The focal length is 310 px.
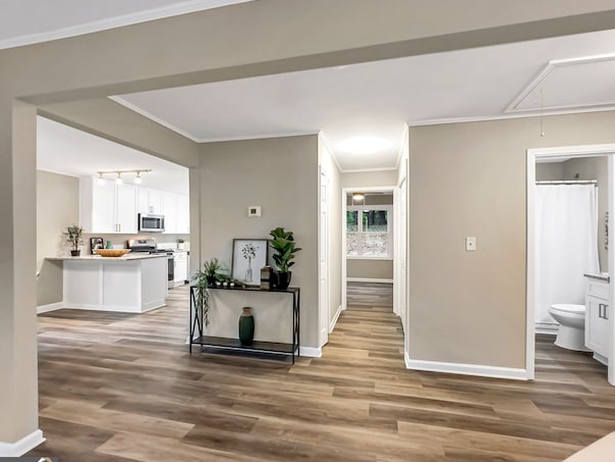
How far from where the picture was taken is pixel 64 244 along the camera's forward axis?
19.5 feet

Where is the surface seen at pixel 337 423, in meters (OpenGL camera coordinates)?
(0.22, -1.40, -2.22)

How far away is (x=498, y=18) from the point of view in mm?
1218

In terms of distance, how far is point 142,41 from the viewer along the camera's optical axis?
1.68 m

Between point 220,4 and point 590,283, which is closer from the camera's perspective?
point 220,4

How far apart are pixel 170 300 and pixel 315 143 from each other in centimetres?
489

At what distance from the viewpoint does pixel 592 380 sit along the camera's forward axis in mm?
2850

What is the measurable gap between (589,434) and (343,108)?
3.10 metres

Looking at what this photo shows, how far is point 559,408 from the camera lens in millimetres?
2404

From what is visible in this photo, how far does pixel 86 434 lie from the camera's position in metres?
2.10

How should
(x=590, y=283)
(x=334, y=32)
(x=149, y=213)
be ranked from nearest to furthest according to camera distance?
(x=334, y=32), (x=590, y=283), (x=149, y=213)

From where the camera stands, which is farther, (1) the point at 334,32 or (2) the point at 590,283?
(2) the point at 590,283

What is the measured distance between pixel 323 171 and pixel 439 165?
134 cm

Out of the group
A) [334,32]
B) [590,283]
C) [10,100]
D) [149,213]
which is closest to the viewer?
[334,32]

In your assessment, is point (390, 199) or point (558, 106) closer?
point (558, 106)

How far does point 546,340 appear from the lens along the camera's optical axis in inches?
156

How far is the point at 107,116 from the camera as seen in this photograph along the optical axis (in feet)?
8.74

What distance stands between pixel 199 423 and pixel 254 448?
20.2 inches

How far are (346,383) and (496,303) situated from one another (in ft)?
5.40

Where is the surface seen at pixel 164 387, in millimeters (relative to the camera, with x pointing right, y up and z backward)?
(-1293, -1411, -2779)

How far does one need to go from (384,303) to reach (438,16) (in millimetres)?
5494

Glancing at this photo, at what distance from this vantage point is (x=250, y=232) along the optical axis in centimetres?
373

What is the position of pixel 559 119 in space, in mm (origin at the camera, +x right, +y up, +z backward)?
(2355, 1035, -2876)
